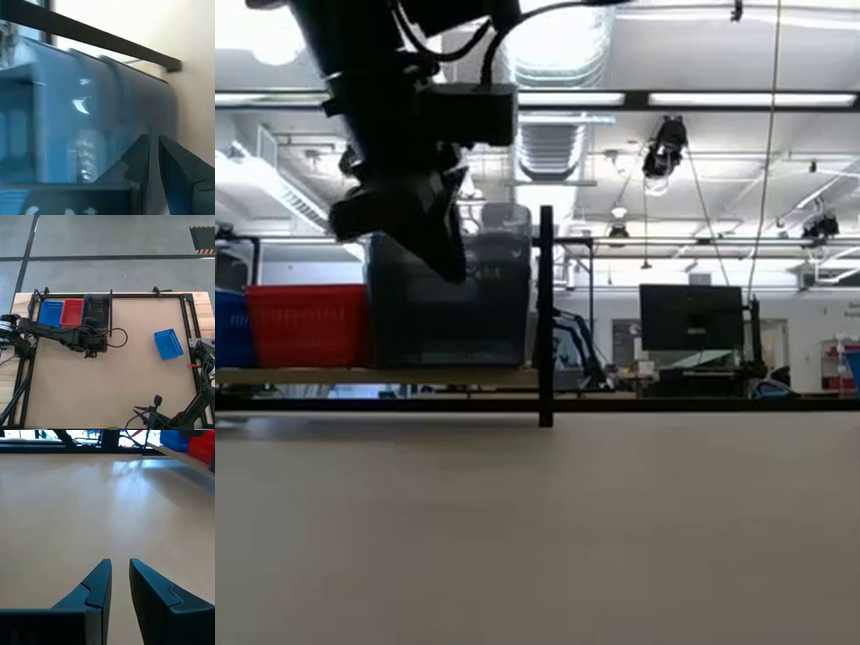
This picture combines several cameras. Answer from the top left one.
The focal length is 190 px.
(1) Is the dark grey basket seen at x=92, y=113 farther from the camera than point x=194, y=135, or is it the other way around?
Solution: Point x=194, y=135
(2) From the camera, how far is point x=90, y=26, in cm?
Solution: 11.6 cm
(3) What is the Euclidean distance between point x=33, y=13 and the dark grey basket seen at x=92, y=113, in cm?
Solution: 5.8 cm
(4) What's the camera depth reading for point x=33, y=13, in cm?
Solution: 9.5 cm
